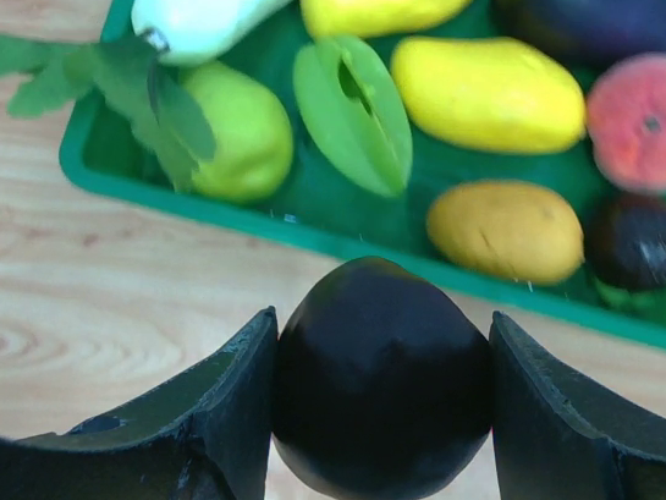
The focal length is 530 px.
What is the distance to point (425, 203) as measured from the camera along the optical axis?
13.24 inches

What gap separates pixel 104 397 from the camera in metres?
0.326

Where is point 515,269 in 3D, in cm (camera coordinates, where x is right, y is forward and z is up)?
(9.9, 27.7, -1.1)

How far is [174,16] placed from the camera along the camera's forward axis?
0.264 m

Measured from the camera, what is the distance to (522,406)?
10.1 centimetres

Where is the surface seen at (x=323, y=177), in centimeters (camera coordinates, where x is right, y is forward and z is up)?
(-0.5, 33.8, 4.5)

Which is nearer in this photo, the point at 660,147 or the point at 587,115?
the point at 660,147

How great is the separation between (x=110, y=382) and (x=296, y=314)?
23.7cm

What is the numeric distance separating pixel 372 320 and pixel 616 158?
0.806ft

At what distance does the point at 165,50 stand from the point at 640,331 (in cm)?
28.5

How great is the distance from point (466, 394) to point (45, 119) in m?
0.323

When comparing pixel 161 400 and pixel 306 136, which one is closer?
pixel 161 400

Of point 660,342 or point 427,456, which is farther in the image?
point 660,342

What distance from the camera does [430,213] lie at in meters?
0.305

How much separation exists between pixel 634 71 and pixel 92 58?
0.279m

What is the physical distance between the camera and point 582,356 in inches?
12.94

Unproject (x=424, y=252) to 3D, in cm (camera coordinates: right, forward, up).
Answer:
(5.9, 33.3, -0.2)

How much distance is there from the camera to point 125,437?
6.9cm

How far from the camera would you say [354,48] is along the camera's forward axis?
299 millimetres

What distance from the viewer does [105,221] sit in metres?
0.337

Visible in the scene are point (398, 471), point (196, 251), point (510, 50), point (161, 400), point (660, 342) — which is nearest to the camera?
point (161, 400)

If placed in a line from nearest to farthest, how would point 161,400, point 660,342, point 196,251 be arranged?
point 161,400 < point 660,342 < point 196,251

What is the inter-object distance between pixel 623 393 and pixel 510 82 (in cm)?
21.4
